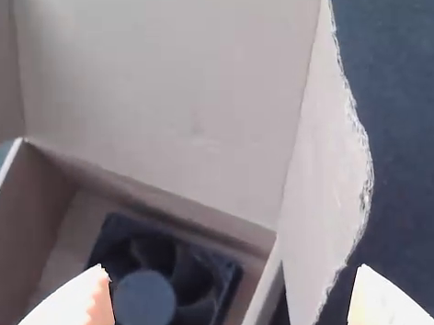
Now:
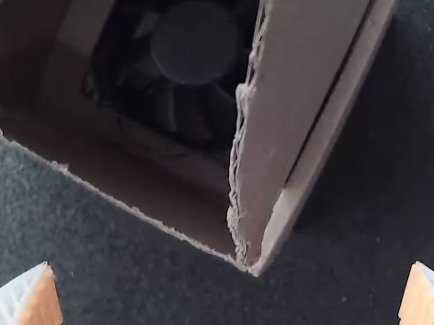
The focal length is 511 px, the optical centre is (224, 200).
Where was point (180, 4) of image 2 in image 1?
[133, 272]
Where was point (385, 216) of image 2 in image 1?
out of view
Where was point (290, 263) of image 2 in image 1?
out of view
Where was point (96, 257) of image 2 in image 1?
out of view
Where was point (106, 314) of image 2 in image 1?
out of view
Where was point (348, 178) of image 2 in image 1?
out of view
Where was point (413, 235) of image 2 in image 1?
out of view
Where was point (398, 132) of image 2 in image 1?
out of view
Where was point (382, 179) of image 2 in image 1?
out of view
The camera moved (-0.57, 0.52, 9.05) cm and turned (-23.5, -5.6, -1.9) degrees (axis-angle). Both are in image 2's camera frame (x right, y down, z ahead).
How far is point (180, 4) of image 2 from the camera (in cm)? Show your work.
Match in image 1: (133, 272)
Lens distortion: too large to triangulate
Estimated depth ~ 21.7 cm
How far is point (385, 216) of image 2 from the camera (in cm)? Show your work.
Match in image 1: out of view, so can't triangulate
Estimated depth ~ 23.6 cm
